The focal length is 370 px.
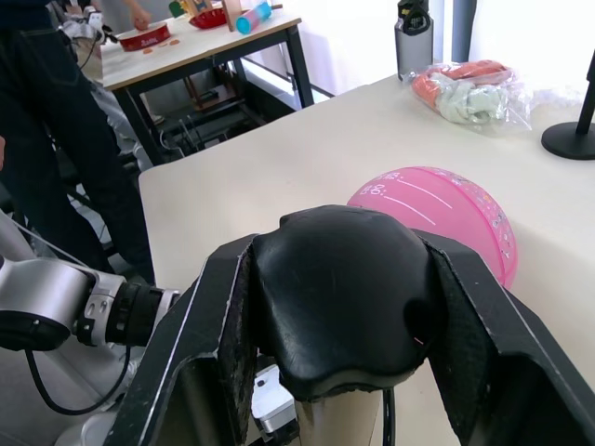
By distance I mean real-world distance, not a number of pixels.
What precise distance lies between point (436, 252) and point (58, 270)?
35.8cm

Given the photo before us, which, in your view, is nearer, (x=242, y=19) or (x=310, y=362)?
(x=310, y=362)

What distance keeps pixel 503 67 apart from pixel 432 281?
77.8 centimetres

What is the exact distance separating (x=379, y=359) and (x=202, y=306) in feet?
0.11

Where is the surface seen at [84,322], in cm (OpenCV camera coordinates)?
(-19.7, 9.4, 32.8)

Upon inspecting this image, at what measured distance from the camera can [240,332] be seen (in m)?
0.07

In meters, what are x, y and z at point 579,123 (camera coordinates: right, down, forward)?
(0.430, -0.149, 0.546)

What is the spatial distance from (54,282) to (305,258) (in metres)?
0.34

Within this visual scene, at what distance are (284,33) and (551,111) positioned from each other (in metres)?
1.14

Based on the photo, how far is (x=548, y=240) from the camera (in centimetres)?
44.0

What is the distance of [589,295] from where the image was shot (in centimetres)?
37.7

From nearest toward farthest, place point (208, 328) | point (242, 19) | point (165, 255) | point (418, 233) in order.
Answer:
point (208, 328) < point (418, 233) < point (165, 255) < point (242, 19)

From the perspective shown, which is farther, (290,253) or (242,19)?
(242,19)

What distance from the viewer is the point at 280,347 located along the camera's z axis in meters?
0.07

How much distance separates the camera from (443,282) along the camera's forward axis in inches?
2.88

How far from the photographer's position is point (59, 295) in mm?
321

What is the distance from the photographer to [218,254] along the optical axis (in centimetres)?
7.8

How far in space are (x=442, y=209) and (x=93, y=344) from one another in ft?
1.11

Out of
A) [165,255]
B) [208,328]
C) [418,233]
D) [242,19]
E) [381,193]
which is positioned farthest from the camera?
[242,19]

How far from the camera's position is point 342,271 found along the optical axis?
2.75 inches

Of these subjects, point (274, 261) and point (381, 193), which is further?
point (381, 193)

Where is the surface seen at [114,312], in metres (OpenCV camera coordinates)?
(-0.171, 0.086, 0.334)

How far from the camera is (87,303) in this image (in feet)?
1.09
